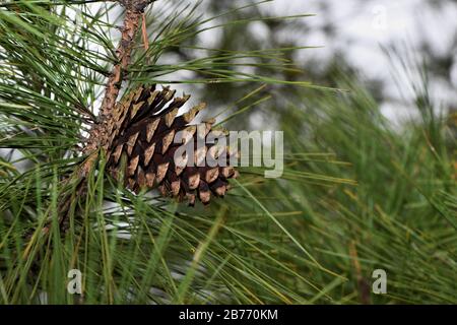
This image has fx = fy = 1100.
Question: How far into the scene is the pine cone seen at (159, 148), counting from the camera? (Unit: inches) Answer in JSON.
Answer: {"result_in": 26.8}

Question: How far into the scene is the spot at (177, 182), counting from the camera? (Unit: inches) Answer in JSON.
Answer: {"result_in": 27.0}

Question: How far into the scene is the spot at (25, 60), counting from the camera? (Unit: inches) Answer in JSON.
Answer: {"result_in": 27.0}

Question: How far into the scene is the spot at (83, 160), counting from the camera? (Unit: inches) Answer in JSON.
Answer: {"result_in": 27.3}

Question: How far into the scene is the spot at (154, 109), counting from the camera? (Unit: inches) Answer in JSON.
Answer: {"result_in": 27.3}

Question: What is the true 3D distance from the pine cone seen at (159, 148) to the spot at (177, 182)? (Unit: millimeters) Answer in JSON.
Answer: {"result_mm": 24}

